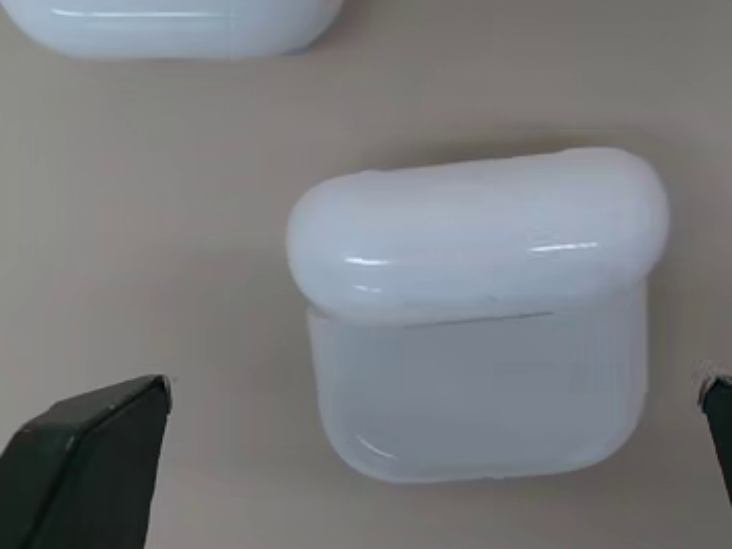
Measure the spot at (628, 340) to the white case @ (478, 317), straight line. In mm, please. 25 mm
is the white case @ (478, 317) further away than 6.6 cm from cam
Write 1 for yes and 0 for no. 1
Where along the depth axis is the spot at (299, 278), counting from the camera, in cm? 11 cm
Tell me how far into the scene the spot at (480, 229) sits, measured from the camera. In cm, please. 11 cm
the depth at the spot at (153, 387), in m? 0.09 m
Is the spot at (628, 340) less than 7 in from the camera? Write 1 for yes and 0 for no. 1
